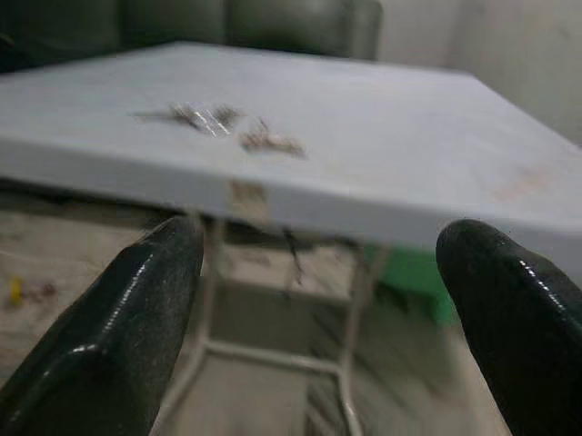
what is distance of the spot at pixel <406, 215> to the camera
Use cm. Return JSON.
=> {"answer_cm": 28.3}
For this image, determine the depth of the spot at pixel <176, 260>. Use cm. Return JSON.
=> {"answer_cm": 8.0}
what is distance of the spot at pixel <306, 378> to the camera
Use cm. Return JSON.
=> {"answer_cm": 94.0}
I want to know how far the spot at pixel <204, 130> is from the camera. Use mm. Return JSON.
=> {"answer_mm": 397}
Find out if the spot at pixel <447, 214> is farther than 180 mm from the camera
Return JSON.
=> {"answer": true}
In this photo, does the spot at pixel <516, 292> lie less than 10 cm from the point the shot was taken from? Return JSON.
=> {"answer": true}
